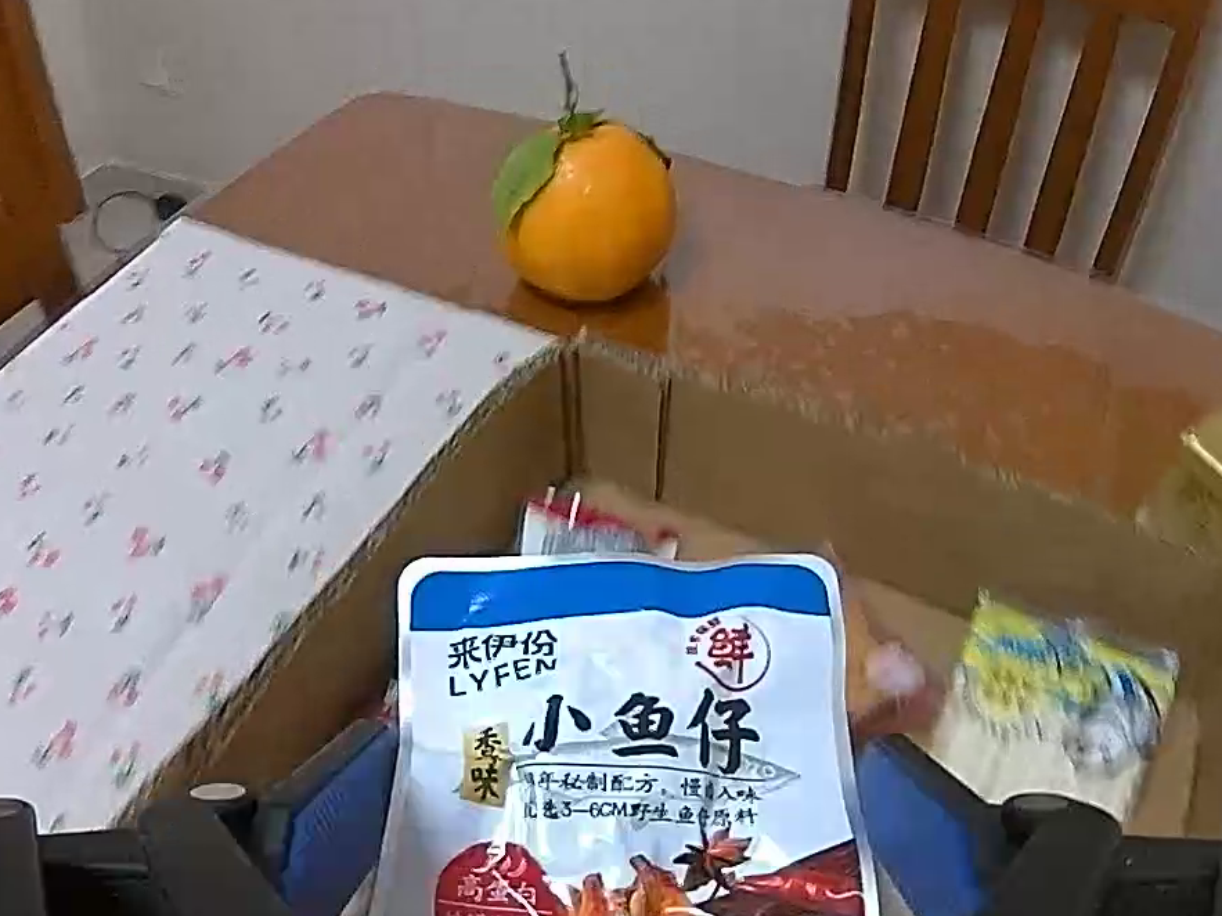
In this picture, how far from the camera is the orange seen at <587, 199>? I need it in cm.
42.3 cm
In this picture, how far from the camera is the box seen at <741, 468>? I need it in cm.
34.2 cm
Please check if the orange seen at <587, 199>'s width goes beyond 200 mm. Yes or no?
No
